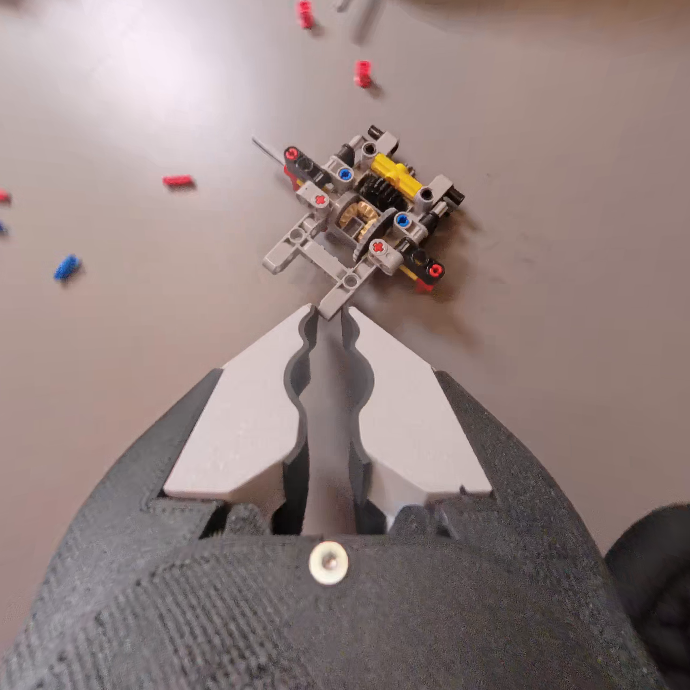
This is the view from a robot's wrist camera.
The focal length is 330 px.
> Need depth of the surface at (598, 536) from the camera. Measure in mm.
156
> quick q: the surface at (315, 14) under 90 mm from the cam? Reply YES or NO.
NO
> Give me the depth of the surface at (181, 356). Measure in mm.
166
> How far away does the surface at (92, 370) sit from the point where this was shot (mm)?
167
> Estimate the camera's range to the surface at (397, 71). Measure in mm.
166
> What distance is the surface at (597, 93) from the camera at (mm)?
162
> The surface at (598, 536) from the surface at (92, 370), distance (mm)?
260
